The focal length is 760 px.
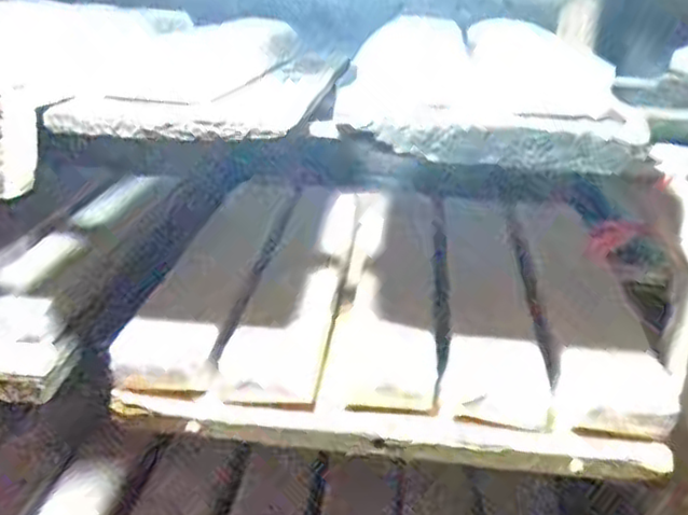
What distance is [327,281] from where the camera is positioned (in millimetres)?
633

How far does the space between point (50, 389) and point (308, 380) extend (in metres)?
0.183

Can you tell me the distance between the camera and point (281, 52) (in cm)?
81.4

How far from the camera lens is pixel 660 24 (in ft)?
3.336

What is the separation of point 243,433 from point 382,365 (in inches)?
4.21

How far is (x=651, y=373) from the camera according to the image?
20.64 inches

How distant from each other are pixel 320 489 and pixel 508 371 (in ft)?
0.720

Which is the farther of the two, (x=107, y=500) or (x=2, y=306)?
(x=107, y=500)

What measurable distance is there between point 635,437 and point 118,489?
0.420 m

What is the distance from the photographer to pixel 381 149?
0.817m

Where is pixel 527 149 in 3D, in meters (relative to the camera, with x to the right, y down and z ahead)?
(0.109, -0.064, 0.452)

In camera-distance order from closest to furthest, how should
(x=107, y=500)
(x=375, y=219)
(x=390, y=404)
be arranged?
(x=390, y=404) < (x=107, y=500) < (x=375, y=219)

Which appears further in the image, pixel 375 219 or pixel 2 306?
pixel 375 219

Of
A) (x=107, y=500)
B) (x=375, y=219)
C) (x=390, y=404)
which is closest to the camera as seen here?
(x=390, y=404)

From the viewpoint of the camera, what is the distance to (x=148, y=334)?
539 mm

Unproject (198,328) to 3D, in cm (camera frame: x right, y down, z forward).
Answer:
(-10.6, 5.2, 55.3)

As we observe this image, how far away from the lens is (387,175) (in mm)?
832

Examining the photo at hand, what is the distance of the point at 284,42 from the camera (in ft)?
2.659

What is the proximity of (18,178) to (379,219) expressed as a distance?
41.1cm

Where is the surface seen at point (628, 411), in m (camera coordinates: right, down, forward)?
(0.186, 0.101, 0.500)

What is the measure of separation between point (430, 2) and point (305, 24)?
195 mm

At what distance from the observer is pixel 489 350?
0.555m

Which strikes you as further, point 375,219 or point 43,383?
point 375,219
